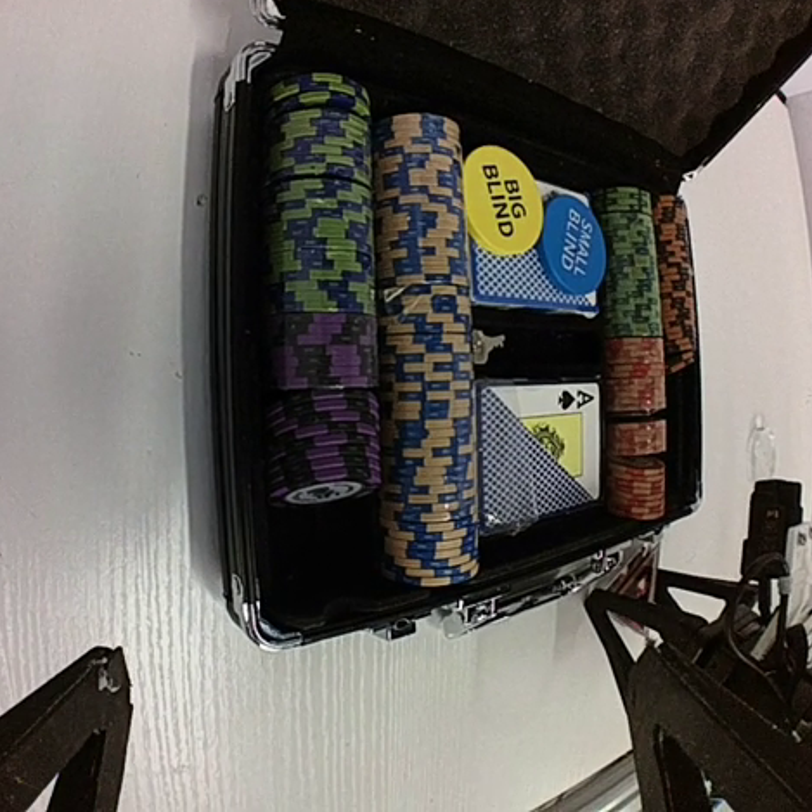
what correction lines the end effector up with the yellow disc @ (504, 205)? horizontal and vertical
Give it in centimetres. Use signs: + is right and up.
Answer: 5.3, 5.5
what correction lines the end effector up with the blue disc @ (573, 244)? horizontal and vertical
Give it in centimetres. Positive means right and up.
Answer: 9.2, 3.5
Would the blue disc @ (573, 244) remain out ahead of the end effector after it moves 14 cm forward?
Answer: yes
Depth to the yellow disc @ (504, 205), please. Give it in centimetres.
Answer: 24.4
